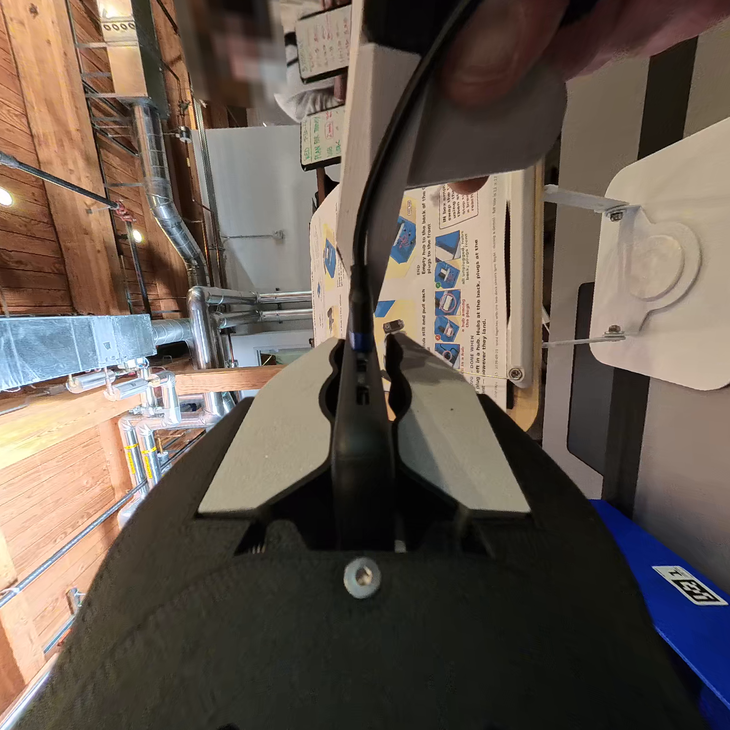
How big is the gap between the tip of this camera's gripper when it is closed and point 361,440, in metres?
0.082

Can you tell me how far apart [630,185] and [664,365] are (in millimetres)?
203

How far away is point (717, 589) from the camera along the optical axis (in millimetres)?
276

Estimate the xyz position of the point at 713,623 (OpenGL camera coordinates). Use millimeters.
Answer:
(278, -206, -244)

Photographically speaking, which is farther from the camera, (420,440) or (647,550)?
(647,550)

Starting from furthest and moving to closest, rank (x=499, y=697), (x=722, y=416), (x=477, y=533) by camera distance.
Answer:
1. (x=722, y=416)
2. (x=477, y=533)
3. (x=499, y=697)

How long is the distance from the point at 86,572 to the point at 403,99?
12.804 feet

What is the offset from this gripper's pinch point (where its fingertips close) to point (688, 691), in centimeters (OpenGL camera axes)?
(32.2, -33.6, -16.3)

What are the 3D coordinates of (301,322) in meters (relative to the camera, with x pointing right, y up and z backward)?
(-0.933, 0.627, -4.489)

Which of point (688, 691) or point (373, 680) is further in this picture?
point (688, 691)

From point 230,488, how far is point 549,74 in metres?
0.125

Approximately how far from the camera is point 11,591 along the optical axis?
5.447ft

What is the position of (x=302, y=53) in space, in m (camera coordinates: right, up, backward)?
(-0.257, 1.286, -1.265)

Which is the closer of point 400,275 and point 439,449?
point 439,449

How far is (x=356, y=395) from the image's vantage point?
0.078 meters

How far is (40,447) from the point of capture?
5.747ft

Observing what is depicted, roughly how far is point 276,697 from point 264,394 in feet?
0.219

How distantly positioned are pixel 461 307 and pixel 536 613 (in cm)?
30.0

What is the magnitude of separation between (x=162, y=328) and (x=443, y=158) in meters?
2.988

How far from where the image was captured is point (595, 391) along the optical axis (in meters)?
0.416

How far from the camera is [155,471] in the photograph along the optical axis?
8.567 ft

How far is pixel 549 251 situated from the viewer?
1.680 metres

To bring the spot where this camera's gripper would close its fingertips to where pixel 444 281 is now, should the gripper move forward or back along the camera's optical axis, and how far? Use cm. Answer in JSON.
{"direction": "forward", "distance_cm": 18.8}

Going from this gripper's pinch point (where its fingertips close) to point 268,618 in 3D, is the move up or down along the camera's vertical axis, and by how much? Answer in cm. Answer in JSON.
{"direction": "down", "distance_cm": 4.7}

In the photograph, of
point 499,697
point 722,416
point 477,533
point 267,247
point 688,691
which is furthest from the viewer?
point 267,247

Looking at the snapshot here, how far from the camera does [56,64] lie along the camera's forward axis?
2250mm

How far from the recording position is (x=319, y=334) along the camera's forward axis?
58.6cm
